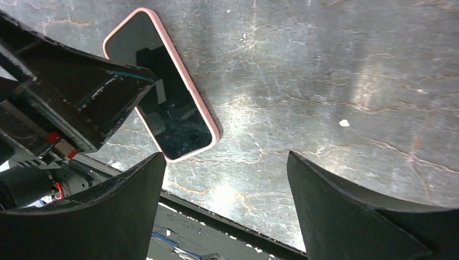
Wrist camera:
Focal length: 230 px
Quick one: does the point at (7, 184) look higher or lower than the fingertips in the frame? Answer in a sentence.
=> The point at (7, 184) is lower in the frame.
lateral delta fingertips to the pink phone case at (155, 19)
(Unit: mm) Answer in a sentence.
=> The left/right gap between the gripper fingers and the pink phone case measures 66 millimeters left.
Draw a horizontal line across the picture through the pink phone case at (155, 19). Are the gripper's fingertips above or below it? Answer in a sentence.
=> In the picture, the gripper's fingertips are below the pink phone case at (155, 19).
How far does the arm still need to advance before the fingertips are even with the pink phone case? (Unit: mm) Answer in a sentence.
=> For the fingertips to be even with the pink phone case, the arm must advance 140 millimeters.
